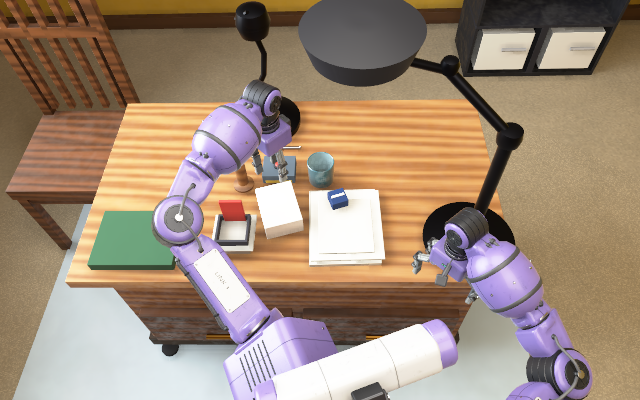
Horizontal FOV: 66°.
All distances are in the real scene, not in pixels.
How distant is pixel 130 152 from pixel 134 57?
6.043 ft

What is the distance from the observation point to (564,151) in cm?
272.7

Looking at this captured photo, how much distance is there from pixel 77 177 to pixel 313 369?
5.528 feet

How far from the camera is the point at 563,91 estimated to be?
3.01 metres

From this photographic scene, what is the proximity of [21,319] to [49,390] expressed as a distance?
40.0 cm

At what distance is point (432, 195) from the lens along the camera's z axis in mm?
1629

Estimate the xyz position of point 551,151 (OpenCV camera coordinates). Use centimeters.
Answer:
(128.9, -27.0, 273.0)

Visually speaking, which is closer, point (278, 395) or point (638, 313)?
point (278, 395)

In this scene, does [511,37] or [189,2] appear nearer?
[511,37]

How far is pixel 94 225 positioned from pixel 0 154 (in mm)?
1717

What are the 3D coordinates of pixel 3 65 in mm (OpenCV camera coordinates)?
(-2157, -917, 3341)

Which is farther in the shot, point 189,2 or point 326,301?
point 189,2

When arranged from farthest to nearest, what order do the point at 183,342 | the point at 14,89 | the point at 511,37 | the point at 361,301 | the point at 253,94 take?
the point at 14,89, the point at 511,37, the point at 183,342, the point at 361,301, the point at 253,94

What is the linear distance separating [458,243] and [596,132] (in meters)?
2.27

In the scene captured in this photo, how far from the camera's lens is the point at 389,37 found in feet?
3.11

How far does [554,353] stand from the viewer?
0.95 m

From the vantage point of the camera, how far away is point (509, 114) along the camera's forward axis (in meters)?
2.91

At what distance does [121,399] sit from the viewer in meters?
2.01

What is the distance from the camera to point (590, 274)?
228.2 cm

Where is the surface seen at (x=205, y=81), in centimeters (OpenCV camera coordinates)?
(-74.1, -76.7, 317.4)

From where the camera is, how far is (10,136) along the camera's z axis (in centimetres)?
293.9

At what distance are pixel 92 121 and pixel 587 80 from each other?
286.2 cm

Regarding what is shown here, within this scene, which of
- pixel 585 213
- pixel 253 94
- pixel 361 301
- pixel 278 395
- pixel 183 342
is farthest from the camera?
pixel 585 213
